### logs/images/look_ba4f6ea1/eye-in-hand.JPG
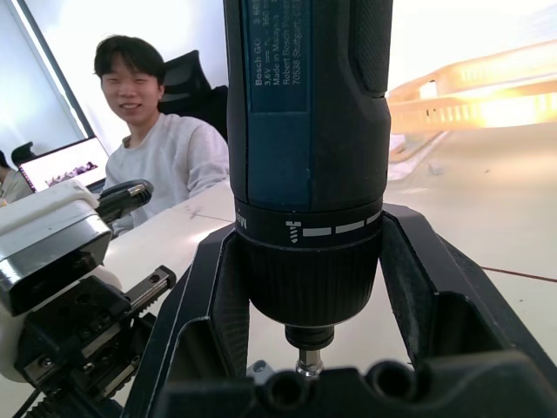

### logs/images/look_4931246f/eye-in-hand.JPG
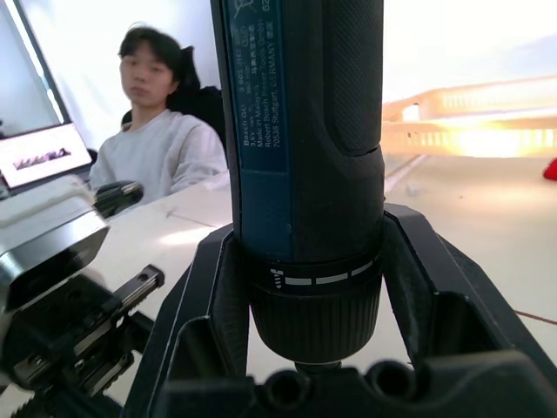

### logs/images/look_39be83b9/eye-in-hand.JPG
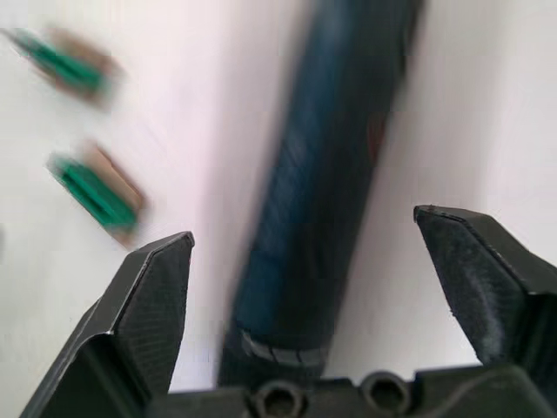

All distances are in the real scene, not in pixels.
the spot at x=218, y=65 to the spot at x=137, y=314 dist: 5 inches.
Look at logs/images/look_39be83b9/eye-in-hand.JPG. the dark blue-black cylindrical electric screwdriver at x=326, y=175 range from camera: 4 inches.
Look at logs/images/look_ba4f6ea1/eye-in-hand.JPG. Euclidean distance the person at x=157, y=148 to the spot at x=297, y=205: 37 inches.
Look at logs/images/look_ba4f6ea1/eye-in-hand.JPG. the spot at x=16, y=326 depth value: 5 inches.
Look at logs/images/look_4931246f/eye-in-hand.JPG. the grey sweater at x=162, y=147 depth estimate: 37 inches.
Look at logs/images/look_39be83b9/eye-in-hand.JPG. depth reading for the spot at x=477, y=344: 3 inches.
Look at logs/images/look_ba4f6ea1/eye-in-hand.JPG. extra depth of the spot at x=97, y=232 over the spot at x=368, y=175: 2 inches.
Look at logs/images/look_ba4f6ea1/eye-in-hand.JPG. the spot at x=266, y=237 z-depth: 3 inches.
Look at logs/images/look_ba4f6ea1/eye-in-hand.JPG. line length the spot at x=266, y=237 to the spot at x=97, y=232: 3 inches.
